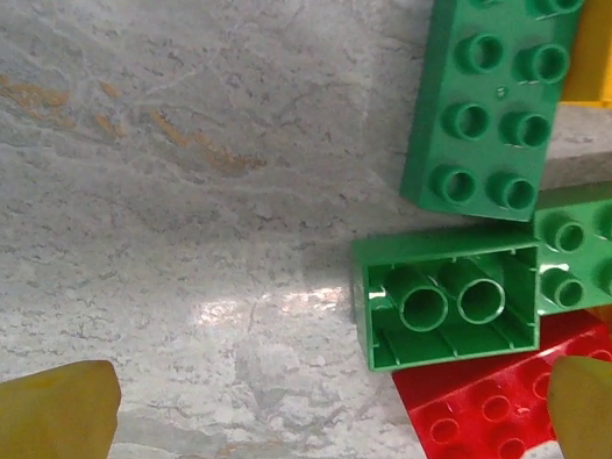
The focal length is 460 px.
Operator: From the camera's view, which side of the gripper is the red brick located at (488, 415) not on, right or left?
Robot: Left
Operator: If the red brick located at (488, 415) were knocked straight sideways toward the closer of the photo's left and right edges, which edge would it head for, right or left?
Robot: Right
